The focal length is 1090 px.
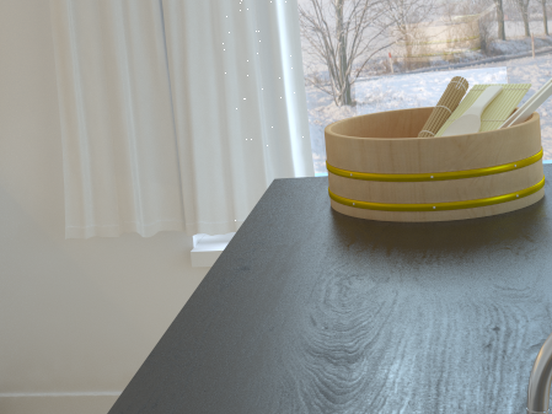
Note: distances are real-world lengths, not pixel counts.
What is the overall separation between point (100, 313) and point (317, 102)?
38.3 inches

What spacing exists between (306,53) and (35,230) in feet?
3.41

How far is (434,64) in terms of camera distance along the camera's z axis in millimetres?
3274

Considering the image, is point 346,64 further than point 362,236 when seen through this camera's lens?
Yes

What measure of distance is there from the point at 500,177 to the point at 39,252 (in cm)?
204

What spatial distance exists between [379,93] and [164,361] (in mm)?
2169

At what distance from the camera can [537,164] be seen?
6.15 ft

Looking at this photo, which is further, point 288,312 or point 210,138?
point 210,138

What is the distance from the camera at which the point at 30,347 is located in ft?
11.7

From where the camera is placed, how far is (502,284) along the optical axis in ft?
4.73

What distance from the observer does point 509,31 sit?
10.6 feet

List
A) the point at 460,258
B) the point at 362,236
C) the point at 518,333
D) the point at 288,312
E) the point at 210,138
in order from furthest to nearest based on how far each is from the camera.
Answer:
1. the point at 210,138
2. the point at 362,236
3. the point at 460,258
4. the point at 288,312
5. the point at 518,333

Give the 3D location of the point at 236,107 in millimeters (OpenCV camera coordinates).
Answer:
(-115, -293, 3188)

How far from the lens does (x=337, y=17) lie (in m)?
3.28

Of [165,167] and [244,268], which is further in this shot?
[165,167]

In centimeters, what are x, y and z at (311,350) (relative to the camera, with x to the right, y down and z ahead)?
(4, 16, 126)

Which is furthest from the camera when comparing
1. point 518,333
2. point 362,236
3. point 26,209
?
point 26,209

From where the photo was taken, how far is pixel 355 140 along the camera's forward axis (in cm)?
183

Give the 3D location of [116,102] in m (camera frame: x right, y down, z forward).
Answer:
(-0.48, -0.31, 3.24)

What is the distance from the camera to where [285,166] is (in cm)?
321

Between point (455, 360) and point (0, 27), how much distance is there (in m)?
2.50

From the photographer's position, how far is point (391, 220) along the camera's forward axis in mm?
1823

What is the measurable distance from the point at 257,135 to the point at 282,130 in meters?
0.07
